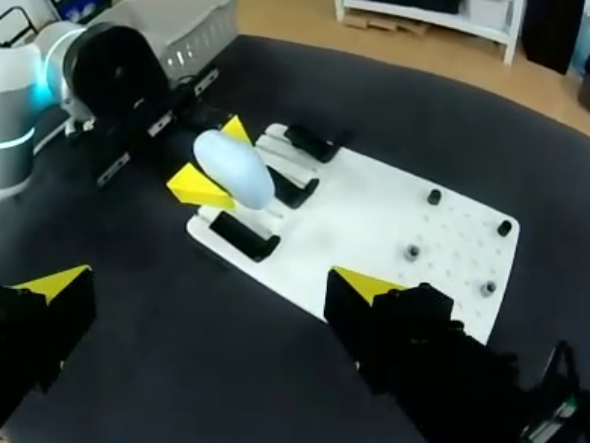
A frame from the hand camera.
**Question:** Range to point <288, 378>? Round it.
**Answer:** 24 centimetres

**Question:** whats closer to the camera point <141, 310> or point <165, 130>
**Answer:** Point <165, 130>

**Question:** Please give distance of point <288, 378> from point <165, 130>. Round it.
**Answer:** 22 centimetres

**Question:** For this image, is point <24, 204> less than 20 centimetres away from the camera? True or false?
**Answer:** False

